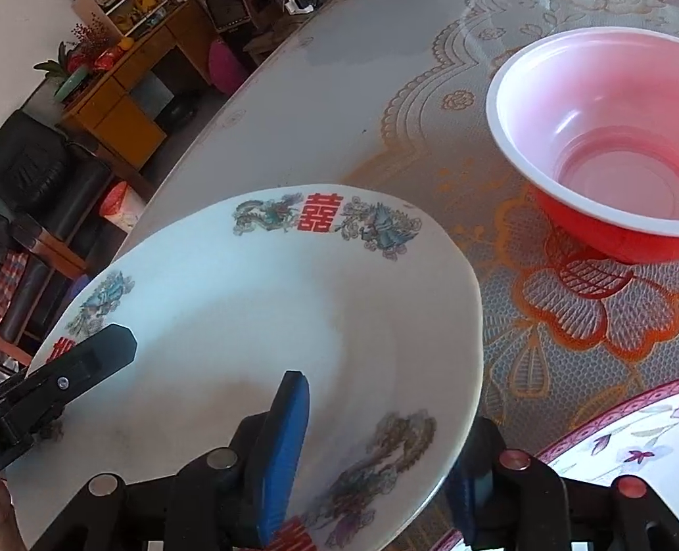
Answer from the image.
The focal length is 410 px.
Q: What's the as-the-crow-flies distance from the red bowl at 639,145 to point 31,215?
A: roughly 2704 mm
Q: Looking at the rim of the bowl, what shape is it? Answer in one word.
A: Round
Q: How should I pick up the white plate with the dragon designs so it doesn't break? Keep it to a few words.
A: Grip the rim gently, keep level
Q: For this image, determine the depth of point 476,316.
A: roughly 105 mm
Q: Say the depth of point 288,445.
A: roughly 89 mm
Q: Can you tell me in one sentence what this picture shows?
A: Black gripper jaws are at a white plate with dragon and phoenix designs, on a table with a patterned cover that also holds a red bowl and a floral plate, with a wooden desk and a dark seat in the background.
